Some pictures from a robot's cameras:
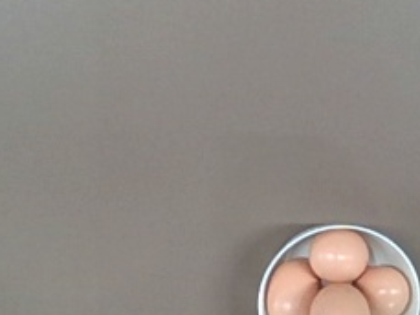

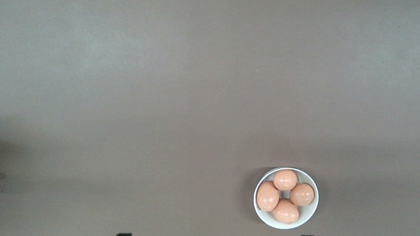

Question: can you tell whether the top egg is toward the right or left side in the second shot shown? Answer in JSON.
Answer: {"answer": "right"}

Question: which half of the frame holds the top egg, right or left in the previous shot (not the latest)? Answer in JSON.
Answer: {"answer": "right"}

